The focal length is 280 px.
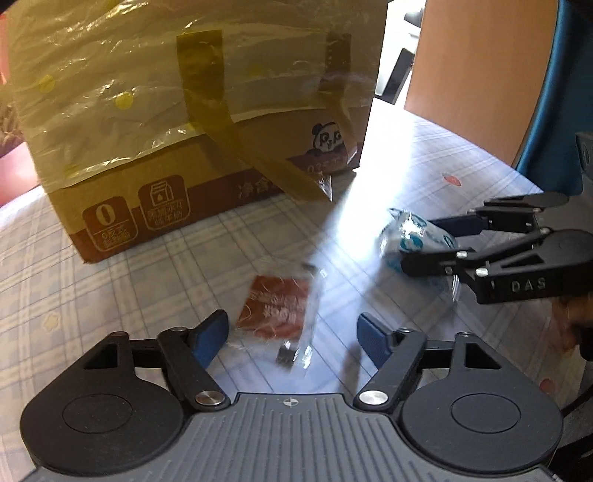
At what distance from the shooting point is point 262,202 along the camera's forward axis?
24.6 centimetres

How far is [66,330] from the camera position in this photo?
14.2 cm

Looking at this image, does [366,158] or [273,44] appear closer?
[273,44]

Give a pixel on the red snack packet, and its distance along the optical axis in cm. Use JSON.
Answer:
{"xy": [278, 315], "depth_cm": 17.1}

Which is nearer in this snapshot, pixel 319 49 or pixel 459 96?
pixel 319 49

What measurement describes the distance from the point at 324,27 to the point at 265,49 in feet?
0.175

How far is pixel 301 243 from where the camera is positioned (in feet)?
0.711

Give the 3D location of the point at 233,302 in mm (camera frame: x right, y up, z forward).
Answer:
(-37, -33, 175)

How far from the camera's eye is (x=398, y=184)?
0.947 ft

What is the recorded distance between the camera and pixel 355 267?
0.203 metres

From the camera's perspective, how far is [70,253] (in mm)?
189

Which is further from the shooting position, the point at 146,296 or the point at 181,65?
the point at 146,296

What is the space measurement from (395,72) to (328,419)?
3.751 feet

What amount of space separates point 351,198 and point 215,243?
5.37 inches

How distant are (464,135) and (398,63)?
0.568 meters

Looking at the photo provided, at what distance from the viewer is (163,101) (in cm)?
13.5

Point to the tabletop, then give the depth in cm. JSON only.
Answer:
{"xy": [130, 278], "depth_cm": 18.0}

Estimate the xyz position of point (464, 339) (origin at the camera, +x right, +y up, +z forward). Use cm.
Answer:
(6.3, -3.2, 8.3)

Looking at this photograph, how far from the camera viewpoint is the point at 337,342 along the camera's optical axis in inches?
6.32
